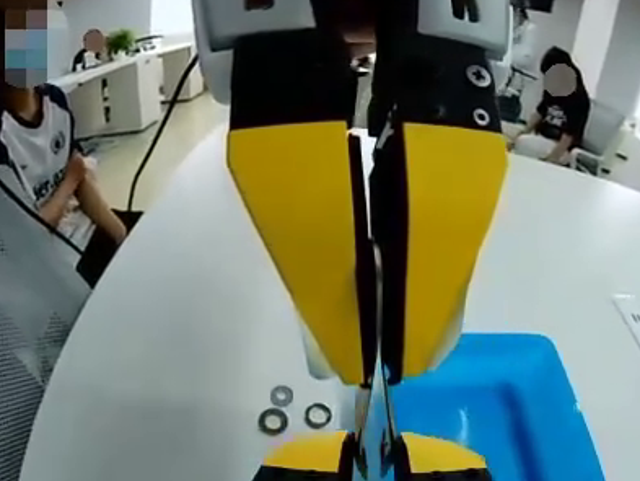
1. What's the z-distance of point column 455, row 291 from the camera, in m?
0.058
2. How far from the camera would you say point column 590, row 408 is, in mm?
192
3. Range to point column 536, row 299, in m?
0.295
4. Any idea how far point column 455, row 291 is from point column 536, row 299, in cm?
31.0
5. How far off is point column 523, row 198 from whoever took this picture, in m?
0.481
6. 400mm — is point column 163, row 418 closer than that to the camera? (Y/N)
Y
